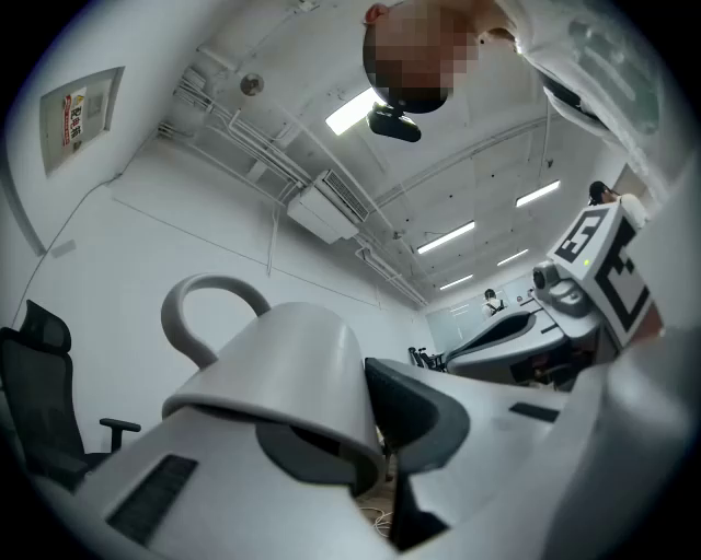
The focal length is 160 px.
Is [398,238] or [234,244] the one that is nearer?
[234,244]

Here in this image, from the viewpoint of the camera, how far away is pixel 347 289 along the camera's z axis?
2.863m

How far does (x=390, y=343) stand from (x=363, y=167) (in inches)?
130.63

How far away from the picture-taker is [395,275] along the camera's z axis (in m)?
3.650

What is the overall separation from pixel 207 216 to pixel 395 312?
4357 millimetres

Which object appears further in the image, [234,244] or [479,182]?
[479,182]

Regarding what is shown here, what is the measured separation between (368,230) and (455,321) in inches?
188.29

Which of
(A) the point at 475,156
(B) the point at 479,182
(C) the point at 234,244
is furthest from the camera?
(B) the point at 479,182

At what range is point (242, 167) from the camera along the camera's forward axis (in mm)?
1665

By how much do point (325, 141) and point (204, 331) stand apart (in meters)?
2.395

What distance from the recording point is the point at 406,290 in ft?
15.335

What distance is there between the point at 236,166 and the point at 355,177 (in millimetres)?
1643

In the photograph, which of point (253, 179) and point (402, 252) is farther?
point (402, 252)

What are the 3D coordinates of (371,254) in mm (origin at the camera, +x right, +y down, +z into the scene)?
(339, -460, 2880)

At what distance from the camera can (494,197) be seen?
286.9 cm

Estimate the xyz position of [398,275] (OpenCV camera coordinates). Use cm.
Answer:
(103.8, -12.0, 369.4)

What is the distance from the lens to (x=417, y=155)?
1.964 m

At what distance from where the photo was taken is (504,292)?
445.3cm

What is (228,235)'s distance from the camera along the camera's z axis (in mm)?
1392

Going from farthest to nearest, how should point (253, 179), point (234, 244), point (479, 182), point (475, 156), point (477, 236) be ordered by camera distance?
point (477, 236), point (479, 182), point (475, 156), point (253, 179), point (234, 244)

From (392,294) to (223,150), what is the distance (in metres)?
4.712

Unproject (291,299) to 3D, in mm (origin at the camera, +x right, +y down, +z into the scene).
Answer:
(-684, 213, 1797)

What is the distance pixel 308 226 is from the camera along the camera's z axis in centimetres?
220.5
